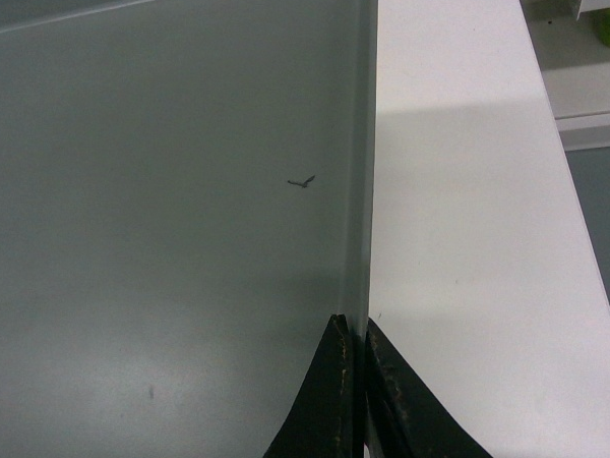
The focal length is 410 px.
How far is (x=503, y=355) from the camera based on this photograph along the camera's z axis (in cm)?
21.4

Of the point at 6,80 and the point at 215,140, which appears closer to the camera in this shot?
the point at 215,140

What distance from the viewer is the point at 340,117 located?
0.457ft

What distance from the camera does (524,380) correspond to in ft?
0.677

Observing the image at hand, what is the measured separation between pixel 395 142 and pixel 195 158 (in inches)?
7.50

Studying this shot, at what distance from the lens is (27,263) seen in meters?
0.146

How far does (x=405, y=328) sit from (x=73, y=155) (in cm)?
18.8

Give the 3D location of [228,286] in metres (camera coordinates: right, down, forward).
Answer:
(-0.023, 0.017, 0.122)

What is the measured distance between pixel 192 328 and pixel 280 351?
0.028m

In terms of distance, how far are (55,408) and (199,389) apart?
47 millimetres

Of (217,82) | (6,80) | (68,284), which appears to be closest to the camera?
(68,284)

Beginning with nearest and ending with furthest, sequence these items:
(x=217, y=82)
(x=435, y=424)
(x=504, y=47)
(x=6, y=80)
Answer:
(x=435, y=424)
(x=217, y=82)
(x=6, y=80)
(x=504, y=47)

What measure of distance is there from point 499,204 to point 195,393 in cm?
22.1

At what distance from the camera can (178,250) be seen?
0.132 meters

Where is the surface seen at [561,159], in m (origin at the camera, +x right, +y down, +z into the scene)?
(0.168, -0.046, 0.263)

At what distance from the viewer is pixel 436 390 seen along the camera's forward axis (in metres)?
0.214

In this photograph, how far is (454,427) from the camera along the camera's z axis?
66 millimetres

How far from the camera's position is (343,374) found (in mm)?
77

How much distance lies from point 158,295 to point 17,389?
5.2 centimetres

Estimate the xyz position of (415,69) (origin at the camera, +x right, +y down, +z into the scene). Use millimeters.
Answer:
(89, -129, 329)

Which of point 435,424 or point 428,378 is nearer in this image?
point 435,424

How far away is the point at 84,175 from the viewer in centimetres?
15.7

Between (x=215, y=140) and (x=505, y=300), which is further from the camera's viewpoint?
(x=505, y=300)
